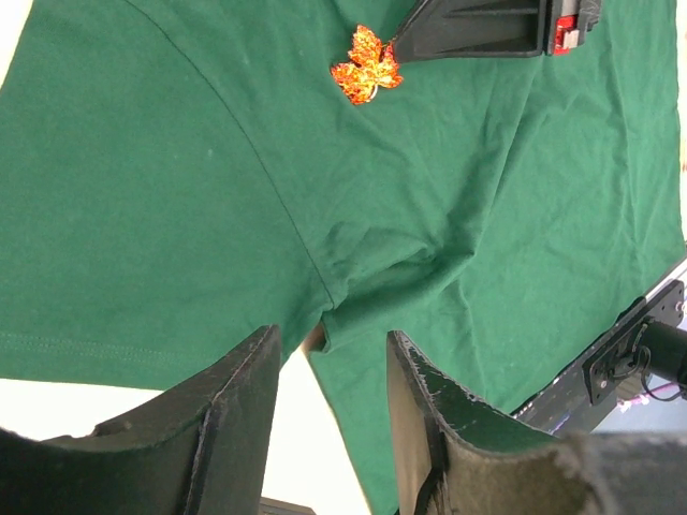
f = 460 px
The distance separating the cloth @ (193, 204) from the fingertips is 6 in.
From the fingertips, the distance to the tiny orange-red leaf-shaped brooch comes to 8 in.
